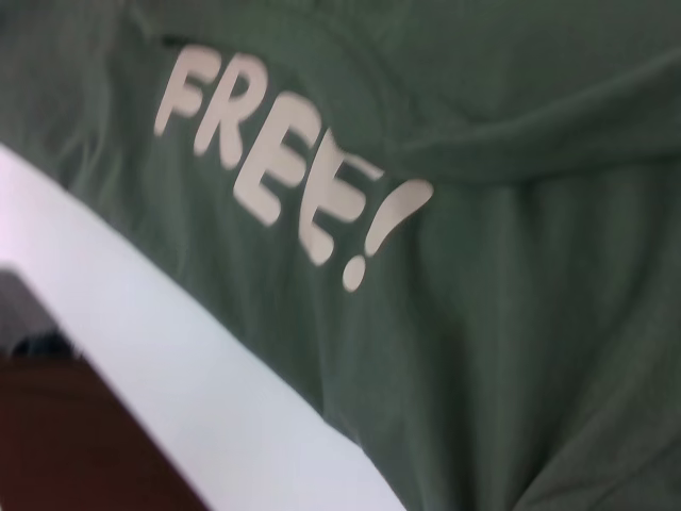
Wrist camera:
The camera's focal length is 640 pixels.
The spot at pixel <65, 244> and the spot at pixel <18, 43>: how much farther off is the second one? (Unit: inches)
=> About 2.5 inches.
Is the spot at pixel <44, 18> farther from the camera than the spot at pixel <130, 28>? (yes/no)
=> Yes.
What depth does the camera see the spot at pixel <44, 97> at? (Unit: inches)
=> About 16.5 inches.
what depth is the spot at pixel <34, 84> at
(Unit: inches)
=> About 16.9 inches.
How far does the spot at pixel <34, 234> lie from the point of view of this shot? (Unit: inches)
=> About 15.9 inches.
